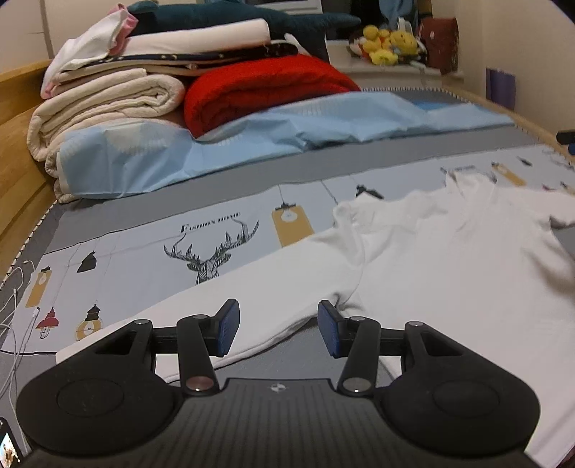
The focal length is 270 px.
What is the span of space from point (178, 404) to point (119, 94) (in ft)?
2.984

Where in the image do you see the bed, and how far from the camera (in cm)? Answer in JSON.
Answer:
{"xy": [108, 205], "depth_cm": 68.7}

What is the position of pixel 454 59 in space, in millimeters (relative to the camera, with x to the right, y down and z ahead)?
(1069, -1113, 1088)

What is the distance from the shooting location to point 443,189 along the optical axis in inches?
19.94

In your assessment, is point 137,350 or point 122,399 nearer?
point 122,399

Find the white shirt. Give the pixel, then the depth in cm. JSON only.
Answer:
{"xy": [431, 259], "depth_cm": 37.0}

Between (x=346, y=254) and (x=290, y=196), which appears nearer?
(x=346, y=254)

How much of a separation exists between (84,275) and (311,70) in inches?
31.89

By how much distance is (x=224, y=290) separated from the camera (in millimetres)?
391

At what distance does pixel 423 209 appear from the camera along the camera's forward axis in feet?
1.530

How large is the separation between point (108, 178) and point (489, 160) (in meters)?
1.139

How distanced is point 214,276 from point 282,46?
78.7 cm

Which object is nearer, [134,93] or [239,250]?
[239,250]

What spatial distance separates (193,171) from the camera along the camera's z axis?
27.69 inches

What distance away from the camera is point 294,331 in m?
0.326

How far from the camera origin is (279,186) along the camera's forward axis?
59.7cm

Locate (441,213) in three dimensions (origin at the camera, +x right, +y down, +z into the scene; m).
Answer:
(0.312, -0.053, 0.448)

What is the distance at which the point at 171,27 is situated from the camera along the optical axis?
0.666m

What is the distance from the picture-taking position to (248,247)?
45.8 centimetres
